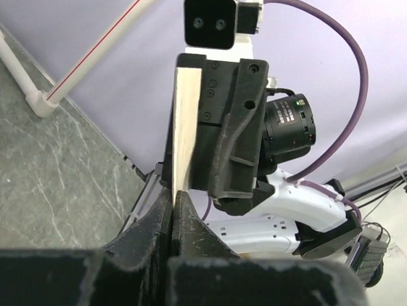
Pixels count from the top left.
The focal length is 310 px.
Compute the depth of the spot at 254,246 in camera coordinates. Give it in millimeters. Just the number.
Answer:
507
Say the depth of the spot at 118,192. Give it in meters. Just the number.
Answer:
0.677
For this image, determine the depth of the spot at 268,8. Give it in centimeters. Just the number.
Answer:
61.5
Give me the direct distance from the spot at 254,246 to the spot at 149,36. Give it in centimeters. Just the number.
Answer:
46.4
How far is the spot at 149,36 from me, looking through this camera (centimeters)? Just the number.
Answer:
65.7
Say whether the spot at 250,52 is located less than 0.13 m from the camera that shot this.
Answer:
No
